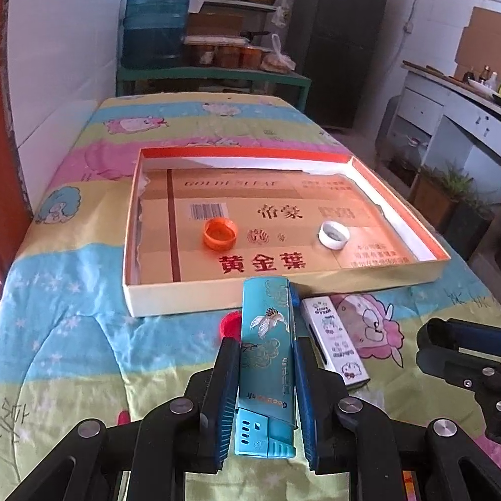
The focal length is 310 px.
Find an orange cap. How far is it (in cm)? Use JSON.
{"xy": [219, 234], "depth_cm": 27.7}
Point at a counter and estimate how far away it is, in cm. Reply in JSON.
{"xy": [499, 124], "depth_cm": 90.6}
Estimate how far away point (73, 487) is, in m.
0.040
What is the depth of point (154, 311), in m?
0.206
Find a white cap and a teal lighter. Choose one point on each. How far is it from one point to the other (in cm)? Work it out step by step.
White cap: pixel (334, 235), depth ≈ 31.5 cm
Teal lighter: pixel (266, 319), depth ≈ 12.9 cm
Offset in the image plane ≈ 8.8 cm
Depth offset = 31.5 - 12.9 = 18.6 cm
Distance = √(offset in the image plane² + depth offset²) = √(8.8² + 18.6²) = 20.6 cm
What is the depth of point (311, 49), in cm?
182.8
